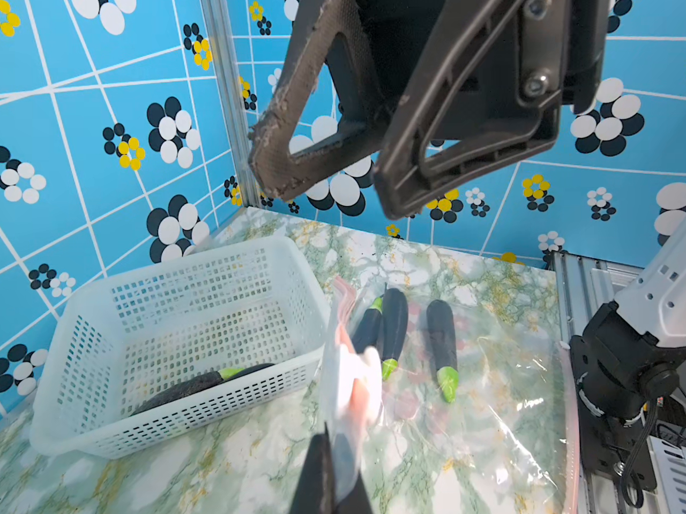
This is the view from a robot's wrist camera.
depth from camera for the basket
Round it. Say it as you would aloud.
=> sixty-two centimetres
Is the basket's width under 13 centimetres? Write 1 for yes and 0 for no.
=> 0
